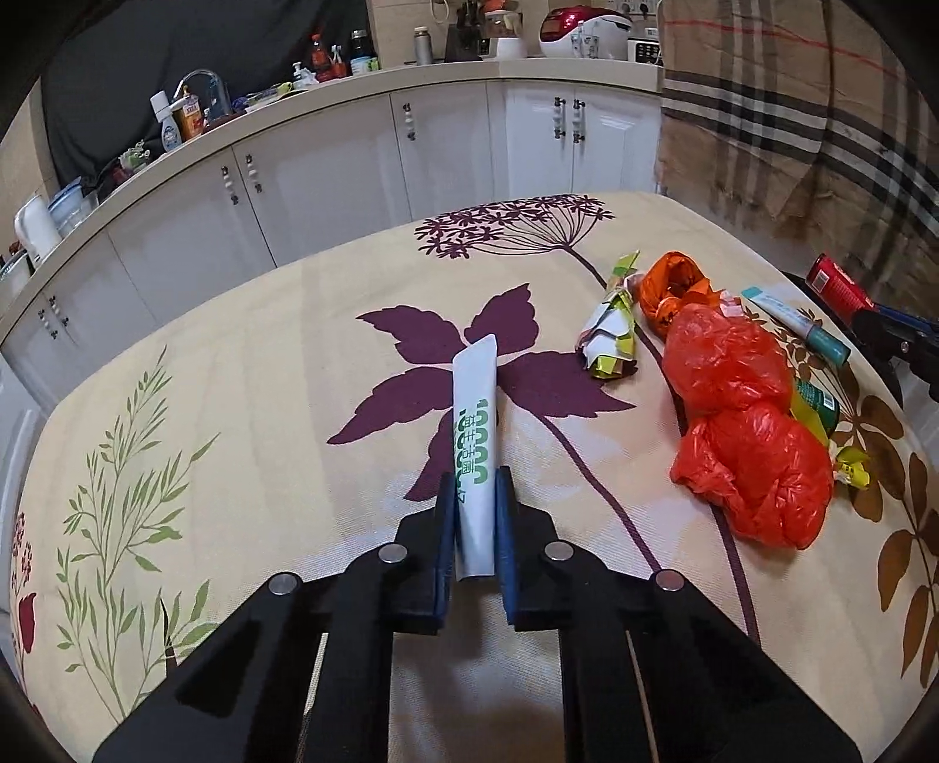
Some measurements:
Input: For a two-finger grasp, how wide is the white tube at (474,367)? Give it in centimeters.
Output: 1.4 cm
